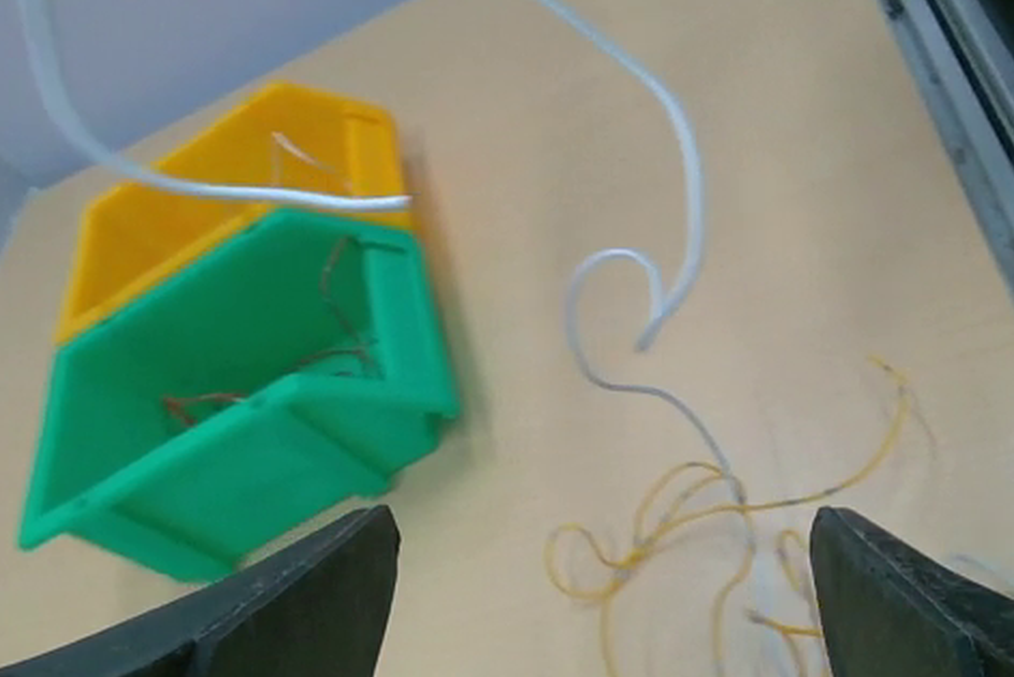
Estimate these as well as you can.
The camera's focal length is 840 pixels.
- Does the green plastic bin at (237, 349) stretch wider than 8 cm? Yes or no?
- Yes.
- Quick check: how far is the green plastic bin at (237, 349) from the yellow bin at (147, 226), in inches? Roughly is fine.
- approx 5 in
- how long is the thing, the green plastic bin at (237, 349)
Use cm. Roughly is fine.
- It's 20 cm long.
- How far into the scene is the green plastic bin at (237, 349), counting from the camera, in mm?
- The depth is 435 mm.
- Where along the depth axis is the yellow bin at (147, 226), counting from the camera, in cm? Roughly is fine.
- The yellow bin at (147, 226) sits about 49 cm away.
